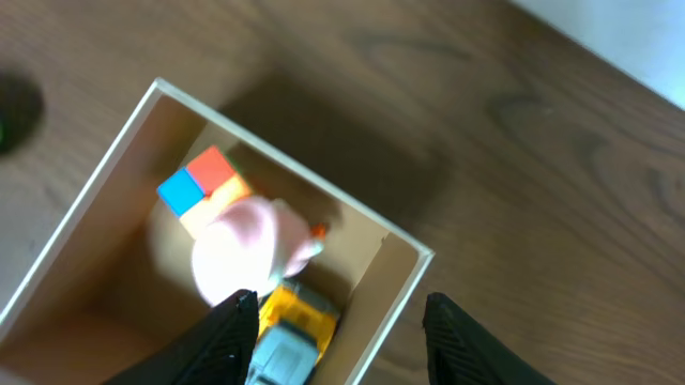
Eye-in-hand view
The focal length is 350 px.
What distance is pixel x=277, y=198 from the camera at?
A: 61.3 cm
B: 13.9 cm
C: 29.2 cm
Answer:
C
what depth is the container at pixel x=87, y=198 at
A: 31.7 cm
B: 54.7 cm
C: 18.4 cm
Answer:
C
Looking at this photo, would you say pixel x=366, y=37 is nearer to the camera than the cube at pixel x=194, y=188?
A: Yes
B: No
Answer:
B
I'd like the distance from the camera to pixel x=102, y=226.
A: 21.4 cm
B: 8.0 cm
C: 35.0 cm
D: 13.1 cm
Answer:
A
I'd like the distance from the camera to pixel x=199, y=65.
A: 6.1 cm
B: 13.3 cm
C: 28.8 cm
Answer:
C
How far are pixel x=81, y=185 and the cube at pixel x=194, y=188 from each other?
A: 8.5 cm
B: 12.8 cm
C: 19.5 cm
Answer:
B
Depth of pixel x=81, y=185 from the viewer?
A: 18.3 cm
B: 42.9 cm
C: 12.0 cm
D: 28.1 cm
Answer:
D
